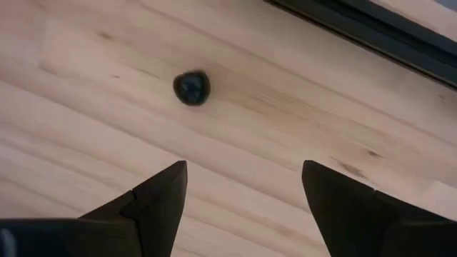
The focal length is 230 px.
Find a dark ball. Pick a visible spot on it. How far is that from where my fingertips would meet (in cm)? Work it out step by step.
Where the fingertips would meet: pixel (250, 170), depth ~ 10.9 cm
Dark ball: pixel (191, 87), depth ~ 16.6 cm
Forward = object depth - fingertip depth = 16.6 - 10.9 = 5.7 cm
Right of the fingertips ~ -3.6 cm
Down from the fingertips ~ -4.9 cm
Straight-line distance = sqrt(forward**2 + right**2 + down**2) = sqrt(5.7**2 + (-3.6)**2 + (-4.9)**2) = 8.3 cm
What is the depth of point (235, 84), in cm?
18.2
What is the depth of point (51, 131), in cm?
20.2
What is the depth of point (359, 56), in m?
0.17
